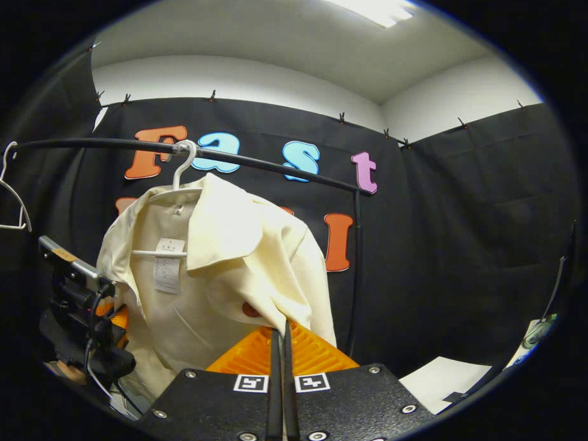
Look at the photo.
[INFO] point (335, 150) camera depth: 111.8 centimeters
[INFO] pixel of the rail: (261, 164)
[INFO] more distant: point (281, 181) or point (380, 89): point (380, 89)
